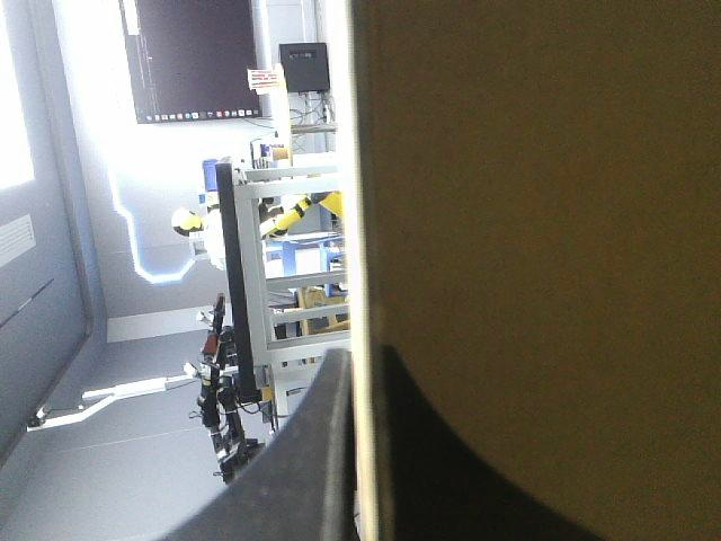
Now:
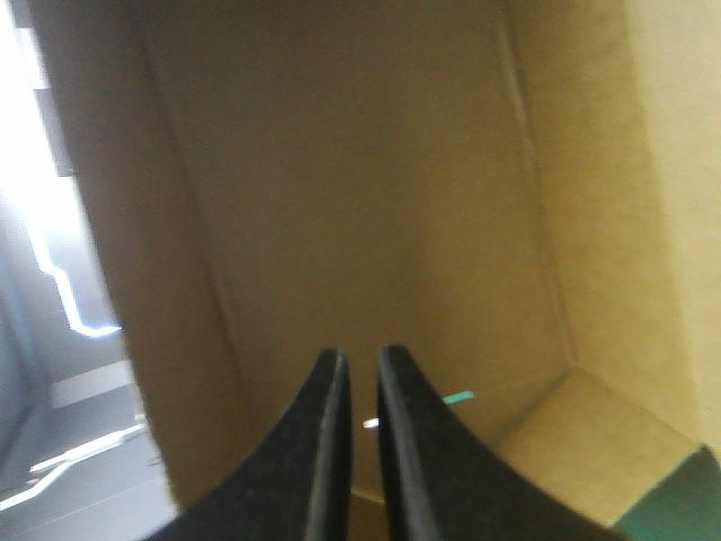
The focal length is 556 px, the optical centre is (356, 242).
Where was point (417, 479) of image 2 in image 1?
on the gripper
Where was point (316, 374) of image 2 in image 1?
on the gripper
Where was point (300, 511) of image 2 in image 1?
on the gripper
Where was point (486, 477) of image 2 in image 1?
on the gripper
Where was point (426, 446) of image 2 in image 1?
on the gripper
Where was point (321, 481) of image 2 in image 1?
on the gripper
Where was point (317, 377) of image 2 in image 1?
on the gripper
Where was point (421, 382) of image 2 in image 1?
on the gripper
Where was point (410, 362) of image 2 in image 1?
on the gripper
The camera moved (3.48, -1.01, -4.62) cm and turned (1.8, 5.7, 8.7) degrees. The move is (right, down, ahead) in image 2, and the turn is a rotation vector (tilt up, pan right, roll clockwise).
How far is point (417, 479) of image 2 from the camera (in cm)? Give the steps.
Same point in image 1: it moves with the camera, so can't triangulate
Depth ≈ 7.1 cm
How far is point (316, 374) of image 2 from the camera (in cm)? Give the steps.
Same point in image 1: it moves with the camera, so can't triangulate
Depth ≈ 10.3 cm
